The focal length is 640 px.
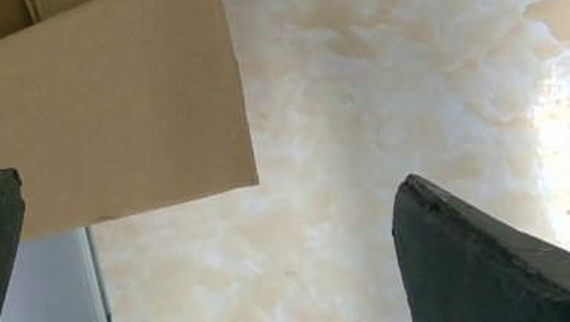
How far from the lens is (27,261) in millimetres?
466

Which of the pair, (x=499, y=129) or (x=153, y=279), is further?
(x=153, y=279)

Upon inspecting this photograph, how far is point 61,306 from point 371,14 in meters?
0.325

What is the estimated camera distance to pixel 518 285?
95 millimetres

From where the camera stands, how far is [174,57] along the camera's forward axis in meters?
0.260

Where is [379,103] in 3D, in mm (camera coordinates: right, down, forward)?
(53, -34, 379)

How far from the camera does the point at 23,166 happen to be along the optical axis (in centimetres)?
29.0

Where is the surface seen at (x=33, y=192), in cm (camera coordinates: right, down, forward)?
(-11.7, 1.5, 28.7)

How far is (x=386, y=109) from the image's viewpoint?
14.91 inches

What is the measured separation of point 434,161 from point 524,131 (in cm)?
4.9

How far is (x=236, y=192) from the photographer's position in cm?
42.0

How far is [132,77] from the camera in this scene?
26.8cm

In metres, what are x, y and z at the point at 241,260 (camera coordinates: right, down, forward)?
(-0.030, 0.065, 0.430)

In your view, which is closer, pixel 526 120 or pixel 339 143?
pixel 526 120

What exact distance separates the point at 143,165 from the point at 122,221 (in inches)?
7.89

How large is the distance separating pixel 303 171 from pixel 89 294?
0.746 feet

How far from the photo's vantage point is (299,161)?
0.402 m

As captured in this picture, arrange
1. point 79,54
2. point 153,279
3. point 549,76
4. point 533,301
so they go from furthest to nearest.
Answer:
1. point 153,279
2. point 549,76
3. point 79,54
4. point 533,301

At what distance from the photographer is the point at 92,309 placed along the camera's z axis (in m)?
0.520

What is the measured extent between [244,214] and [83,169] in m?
0.160

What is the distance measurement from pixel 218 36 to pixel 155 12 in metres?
0.034

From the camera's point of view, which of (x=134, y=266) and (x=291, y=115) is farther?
(x=134, y=266)

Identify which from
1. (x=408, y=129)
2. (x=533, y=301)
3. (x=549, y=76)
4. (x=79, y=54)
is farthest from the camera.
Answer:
(x=408, y=129)
